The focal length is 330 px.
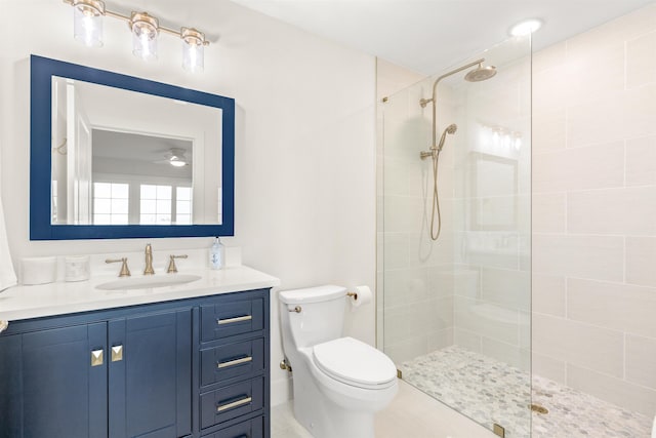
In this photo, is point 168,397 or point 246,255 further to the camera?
point 246,255

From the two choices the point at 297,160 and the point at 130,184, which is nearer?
the point at 130,184

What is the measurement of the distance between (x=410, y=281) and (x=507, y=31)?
6.04 ft

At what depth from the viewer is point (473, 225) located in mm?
2098

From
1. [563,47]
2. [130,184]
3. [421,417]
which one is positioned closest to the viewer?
[130,184]

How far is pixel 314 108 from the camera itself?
7.25 ft

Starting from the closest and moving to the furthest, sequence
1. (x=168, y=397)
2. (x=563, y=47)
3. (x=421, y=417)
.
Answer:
(x=168, y=397), (x=421, y=417), (x=563, y=47)

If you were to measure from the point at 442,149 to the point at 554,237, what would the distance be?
1069mm

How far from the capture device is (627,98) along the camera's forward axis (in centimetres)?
204

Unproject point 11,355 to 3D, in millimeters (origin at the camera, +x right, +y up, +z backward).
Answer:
(-1013, -437, -1043)

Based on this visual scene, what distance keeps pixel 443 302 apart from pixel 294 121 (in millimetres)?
1633

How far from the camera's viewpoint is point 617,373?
2.07m

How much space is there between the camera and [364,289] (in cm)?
226

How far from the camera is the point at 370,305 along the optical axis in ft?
8.25

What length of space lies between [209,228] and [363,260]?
3.84 feet

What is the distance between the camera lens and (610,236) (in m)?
2.10

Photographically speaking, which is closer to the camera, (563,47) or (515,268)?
(515,268)

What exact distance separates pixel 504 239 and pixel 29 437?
89.0 inches

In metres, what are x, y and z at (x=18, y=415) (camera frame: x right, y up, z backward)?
(-1.00, -0.64, -1.05)

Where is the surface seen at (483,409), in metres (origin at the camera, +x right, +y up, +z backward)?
(0.92, -1.13, -1.93)

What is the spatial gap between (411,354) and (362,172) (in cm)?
141

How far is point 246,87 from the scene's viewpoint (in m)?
1.95

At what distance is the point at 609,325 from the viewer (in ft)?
6.90
